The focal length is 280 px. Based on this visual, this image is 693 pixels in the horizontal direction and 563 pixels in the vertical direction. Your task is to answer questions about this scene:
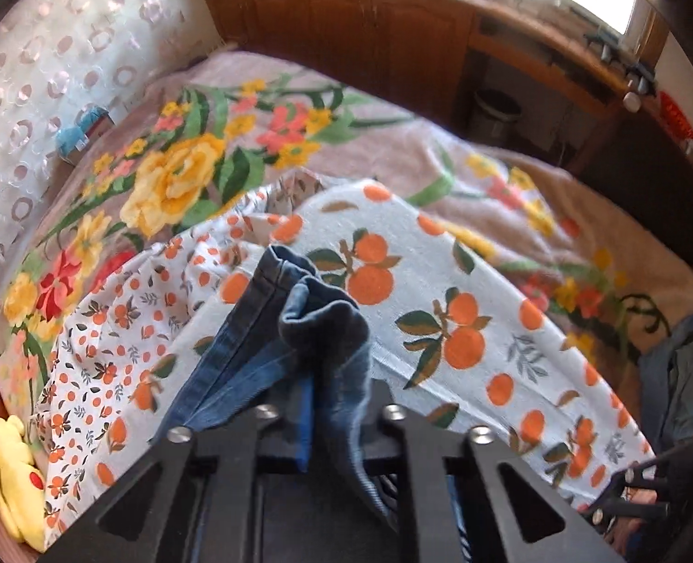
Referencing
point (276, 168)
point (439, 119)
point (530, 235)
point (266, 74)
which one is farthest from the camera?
point (439, 119)

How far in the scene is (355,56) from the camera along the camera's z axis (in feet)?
3.23

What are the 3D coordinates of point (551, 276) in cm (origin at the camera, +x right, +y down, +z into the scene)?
(39.9, -1.2, 44.8)

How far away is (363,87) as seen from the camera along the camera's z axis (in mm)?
1130

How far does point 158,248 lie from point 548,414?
606 millimetres

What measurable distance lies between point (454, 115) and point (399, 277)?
1.23 meters

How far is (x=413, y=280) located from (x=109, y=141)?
3.443 ft

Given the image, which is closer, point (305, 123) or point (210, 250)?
point (210, 250)

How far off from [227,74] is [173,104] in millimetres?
209

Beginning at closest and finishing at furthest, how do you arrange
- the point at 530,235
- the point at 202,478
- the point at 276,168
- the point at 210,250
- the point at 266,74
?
the point at 202,478 → the point at 210,250 → the point at 530,235 → the point at 276,168 → the point at 266,74

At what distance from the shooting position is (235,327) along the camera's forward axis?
0.433 feet

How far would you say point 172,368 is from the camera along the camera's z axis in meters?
0.15

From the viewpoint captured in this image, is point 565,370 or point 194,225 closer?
point 565,370

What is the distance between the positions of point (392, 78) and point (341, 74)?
0.27m

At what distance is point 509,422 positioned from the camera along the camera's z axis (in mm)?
140

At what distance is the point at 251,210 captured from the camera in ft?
1.36

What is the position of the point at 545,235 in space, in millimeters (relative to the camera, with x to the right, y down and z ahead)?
(409, -96, 473)

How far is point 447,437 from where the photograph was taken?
67 millimetres

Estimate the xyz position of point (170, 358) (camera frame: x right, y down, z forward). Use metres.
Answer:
(-0.115, 0.050, 0.156)

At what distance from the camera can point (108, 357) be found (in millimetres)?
383

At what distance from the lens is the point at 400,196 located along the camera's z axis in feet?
1.75

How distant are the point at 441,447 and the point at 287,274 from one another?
3.95 inches
